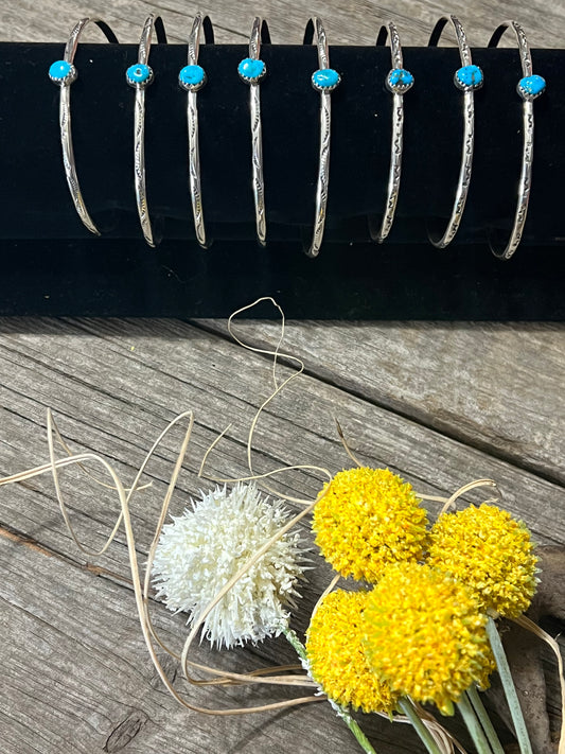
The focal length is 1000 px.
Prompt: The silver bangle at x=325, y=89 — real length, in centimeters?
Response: 5.9cm

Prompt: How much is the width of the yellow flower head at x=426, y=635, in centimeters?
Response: 2.8cm

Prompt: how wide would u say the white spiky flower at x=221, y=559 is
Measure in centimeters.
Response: 3.6cm

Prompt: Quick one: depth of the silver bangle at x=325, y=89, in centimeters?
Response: 25.4cm

